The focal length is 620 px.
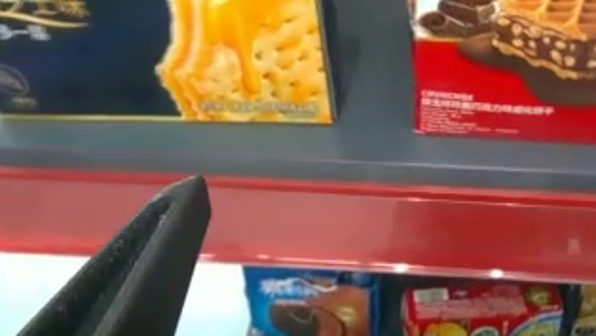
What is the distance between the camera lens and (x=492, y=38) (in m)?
0.231

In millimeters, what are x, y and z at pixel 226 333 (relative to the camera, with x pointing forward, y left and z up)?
(1259, 140, -333)

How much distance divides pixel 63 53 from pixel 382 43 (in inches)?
5.84

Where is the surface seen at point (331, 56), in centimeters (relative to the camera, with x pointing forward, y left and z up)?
(26.7, -1.5, 4.6)

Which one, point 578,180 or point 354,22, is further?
point 354,22

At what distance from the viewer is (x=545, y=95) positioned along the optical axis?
0.244 m

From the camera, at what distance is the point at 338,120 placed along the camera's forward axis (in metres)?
0.289

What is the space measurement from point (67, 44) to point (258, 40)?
82 mm

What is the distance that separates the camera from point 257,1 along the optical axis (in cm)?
24.8

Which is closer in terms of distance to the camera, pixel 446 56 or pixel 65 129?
pixel 446 56

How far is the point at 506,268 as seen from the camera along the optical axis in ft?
0.855

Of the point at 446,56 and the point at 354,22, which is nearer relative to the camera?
the point at 446,56

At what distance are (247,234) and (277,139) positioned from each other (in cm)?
4.5

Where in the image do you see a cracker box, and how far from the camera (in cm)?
(135, 4), 26.1 cm

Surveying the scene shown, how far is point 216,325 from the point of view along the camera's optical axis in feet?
4.170

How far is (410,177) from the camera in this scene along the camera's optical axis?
26.4 centimetres

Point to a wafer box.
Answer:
(564, 4)

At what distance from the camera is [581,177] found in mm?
247

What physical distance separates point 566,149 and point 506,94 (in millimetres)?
40
